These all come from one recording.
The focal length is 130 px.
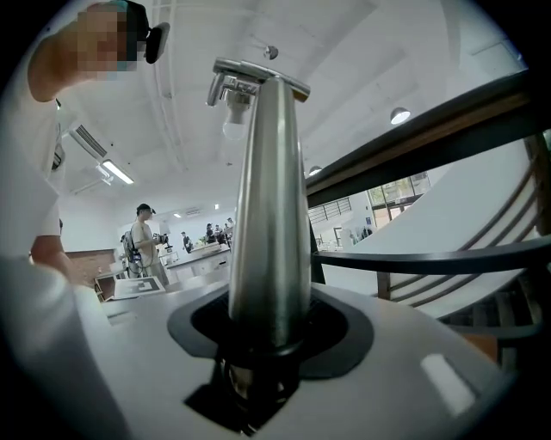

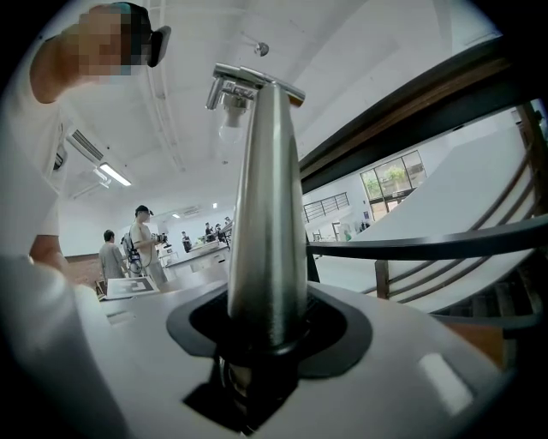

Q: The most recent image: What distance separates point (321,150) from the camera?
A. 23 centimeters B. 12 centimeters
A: A
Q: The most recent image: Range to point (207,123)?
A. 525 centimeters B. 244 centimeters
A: B
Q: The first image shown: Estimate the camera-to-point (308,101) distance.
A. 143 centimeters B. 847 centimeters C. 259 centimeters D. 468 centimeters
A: C
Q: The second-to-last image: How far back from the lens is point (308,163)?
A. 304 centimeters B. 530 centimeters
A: B
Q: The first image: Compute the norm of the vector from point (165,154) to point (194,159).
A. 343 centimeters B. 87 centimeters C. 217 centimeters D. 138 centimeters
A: B
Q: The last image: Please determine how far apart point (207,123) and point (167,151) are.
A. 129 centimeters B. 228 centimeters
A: A
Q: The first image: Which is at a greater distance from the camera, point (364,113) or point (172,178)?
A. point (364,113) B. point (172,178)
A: B
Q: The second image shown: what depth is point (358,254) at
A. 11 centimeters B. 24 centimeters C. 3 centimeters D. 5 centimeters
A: B
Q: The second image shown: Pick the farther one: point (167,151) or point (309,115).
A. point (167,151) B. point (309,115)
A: B
